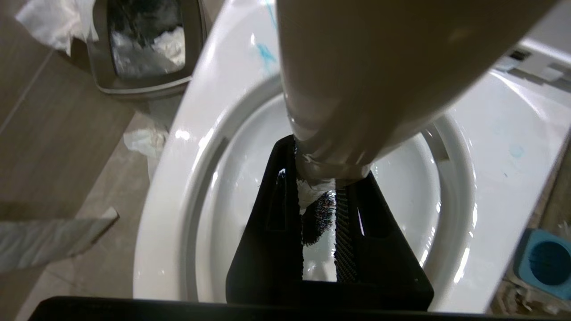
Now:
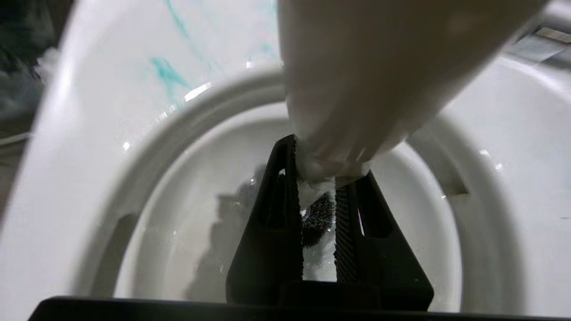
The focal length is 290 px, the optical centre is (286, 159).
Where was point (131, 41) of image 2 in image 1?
[247, 33]
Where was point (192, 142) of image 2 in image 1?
[268, 100]
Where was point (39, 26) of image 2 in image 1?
[164, 16]
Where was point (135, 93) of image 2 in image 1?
[246, 63]
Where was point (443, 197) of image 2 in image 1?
[433, 161]
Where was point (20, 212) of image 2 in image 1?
[181, 120]
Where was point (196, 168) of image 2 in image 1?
[266, 119]
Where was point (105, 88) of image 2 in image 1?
[231, 58]
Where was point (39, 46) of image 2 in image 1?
[161, 30]
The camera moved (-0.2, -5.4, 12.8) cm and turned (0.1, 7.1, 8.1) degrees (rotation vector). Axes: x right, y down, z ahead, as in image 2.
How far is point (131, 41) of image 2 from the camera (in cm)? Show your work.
In image 1: (247, 33)
Lens distortion: small
Without the rotation = (247, 33) rotated by (-0.1, -7.1, -8.1) degrees = (192, 40)
Disparity in x = 192 − 131 = 61 px
Pixels from centre = 192 − 286 = -94 px
Depth = (focal length × move right − pixels from centre × move ahead) ÷ disparity = (290 × (-0.2) − (-94) × 12.8) ÷ 61 = (-58 − (-1203.2)) ÷ 61 = 1145.2 ÷ 61 = 18.8 cm
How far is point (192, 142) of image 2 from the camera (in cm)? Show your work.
In image 1: (268, 100)
Lens distortion: small
Without the rotation = (268, 100) rotated by (-0.1, -7.1, -8.1) degrees = (223, 105)
Disparity in y = 105 − 142 = -37 px
Pixels from centre = 105 − 159 = -54 px
Depth = (focal length × move down − pixels from centre × move ahead) ÷ disparity = (290 × (-5.4) − (-54) × 12.8) ÷ (-37) = (-1566 − (-691.2)) ÷ (-37) = -874.8 ÷ (-37) = 23.6 cm
